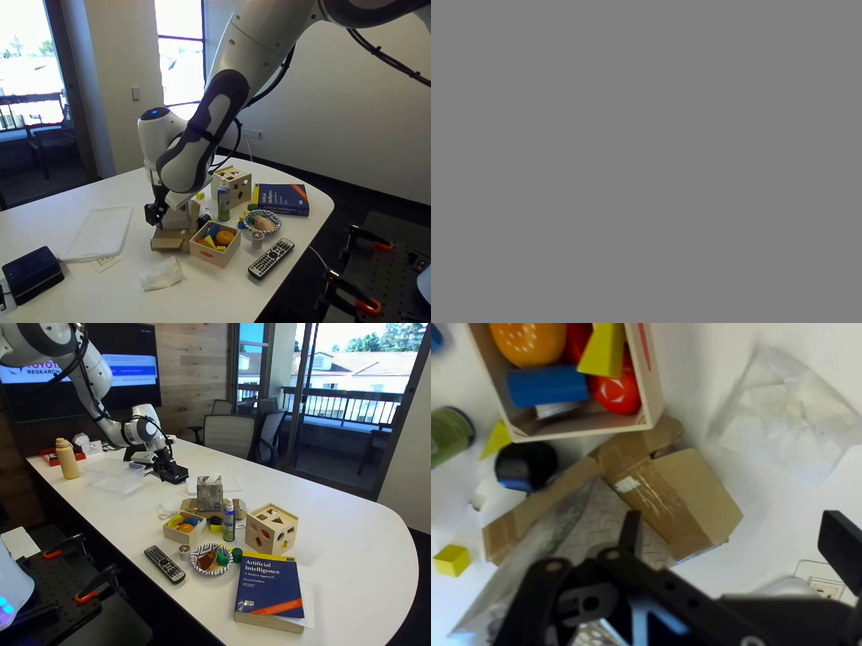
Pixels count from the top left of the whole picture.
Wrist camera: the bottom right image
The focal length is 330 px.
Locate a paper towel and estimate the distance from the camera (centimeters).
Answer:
(791, 417), 29.5 centimeters

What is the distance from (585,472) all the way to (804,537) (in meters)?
0.247

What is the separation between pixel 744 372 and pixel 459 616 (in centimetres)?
58.2

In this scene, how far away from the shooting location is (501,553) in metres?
0.380

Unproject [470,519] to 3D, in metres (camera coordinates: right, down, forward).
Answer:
(-0.228, 0.045, 0.444)

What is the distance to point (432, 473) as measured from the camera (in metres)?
0.420

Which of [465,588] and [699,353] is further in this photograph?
[465,588]

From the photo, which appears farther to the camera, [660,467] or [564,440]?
[564,440]

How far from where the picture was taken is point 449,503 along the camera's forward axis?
439 mm

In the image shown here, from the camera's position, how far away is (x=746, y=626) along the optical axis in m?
0.072

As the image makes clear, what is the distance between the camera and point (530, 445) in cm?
34.4

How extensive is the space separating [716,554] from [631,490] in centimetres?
14.9

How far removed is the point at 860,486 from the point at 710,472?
156 millimetres

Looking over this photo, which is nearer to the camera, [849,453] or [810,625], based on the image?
[810,625]

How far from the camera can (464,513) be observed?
1.451ft

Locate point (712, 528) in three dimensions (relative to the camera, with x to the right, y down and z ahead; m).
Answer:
(0.064, 0.043, 0.313)

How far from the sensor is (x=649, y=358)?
275mm

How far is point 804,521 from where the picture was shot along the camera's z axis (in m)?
0.345
